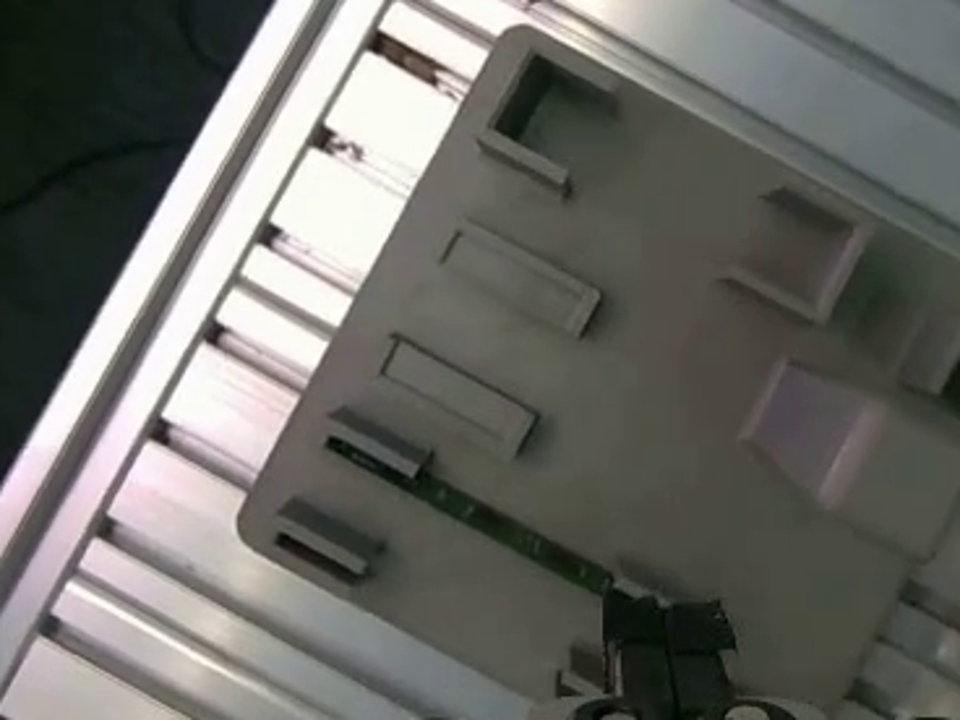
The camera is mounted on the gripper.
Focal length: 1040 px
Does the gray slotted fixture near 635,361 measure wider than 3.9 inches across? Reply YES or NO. YES
